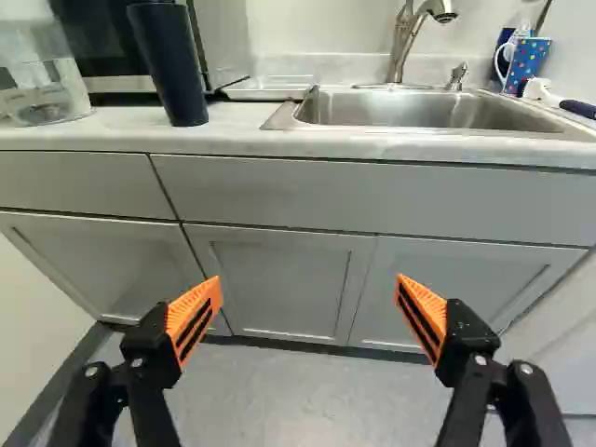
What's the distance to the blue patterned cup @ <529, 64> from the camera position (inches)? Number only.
23.8
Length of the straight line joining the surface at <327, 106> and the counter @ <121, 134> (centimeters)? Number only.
57.9
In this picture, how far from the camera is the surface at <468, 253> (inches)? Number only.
19.4
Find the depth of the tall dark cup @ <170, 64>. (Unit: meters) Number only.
0.350
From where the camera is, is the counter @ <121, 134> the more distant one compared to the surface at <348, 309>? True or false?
False
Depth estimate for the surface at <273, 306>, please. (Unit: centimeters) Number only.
69.4
